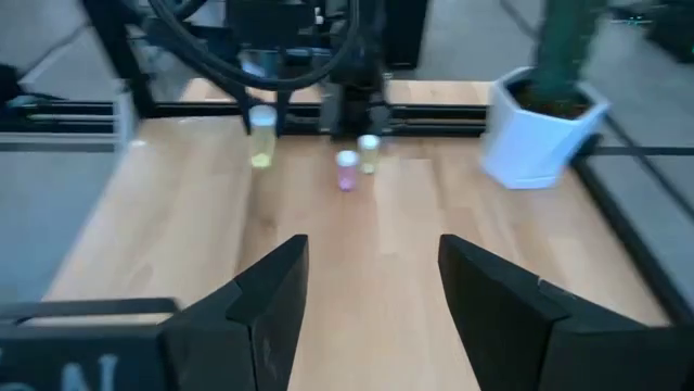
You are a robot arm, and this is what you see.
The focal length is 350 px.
TCP line-up move for the round white cap seen at (261, 113) ... left 9.1 centimetres and up 0.9 centimetres
gripper advance to level with the pink bottle ... 40.0 centimetres
the pink bottle lateral position vs fingertips ... left 0.7 centimetres
